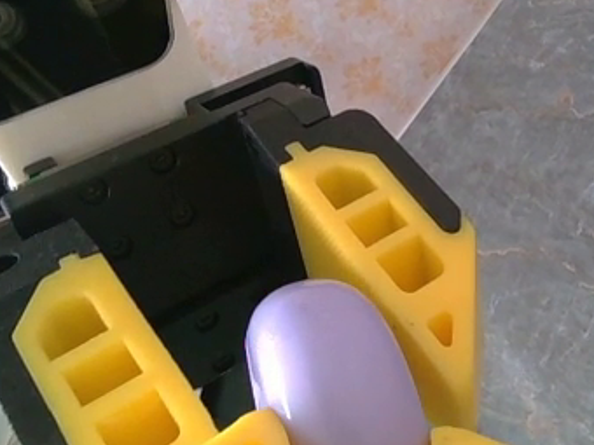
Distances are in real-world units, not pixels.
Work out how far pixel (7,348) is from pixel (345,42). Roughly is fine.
66 cm
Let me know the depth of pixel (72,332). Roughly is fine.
12 cm
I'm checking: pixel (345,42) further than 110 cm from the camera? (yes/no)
No
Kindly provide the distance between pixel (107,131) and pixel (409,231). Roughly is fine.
7 cm
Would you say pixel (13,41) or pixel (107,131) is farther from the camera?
Pixel (107,131)
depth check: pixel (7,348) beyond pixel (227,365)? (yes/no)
No
